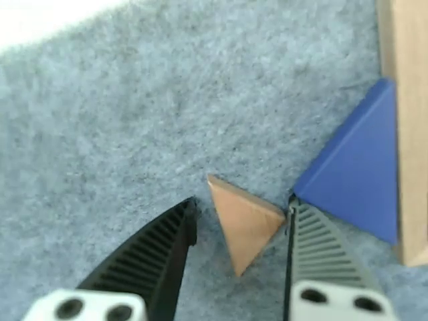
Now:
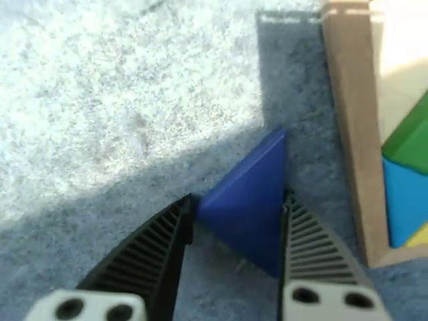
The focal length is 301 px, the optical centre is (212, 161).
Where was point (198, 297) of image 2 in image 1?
[216, 291]
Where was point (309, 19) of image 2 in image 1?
out of view
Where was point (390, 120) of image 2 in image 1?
out of view
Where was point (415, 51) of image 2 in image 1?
out of view
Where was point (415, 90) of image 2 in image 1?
out of view
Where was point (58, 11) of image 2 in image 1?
out of view
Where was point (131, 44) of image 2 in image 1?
out of view
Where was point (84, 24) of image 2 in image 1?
out of view
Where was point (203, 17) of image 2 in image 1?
out of view
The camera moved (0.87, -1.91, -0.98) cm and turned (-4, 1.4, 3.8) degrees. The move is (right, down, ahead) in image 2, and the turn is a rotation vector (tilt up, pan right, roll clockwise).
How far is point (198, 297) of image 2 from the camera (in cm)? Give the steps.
Same point in image 1: (216, 291)
Lens distortion: small
Without the rotation = (216, 291) rotated by (4, -1.4, -3.8) degrees = (216, 266)
Shift in y = 266 − 297 = -31 px
Pixels from centre = 266 − 161 = 105 px
Depth = (focal length × move down − pixels from centre × move ahead) / shift = (301 × (-1.91) − 105 × (-0.98)) / (-31) = (-574.91 − (-102.9)) / (-31) = -472.01 / (-31) = 15.2 cm
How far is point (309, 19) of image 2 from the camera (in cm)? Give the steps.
Same point in image 1: out of view, so can't triangulate
Depth ≈ 8.9 cm
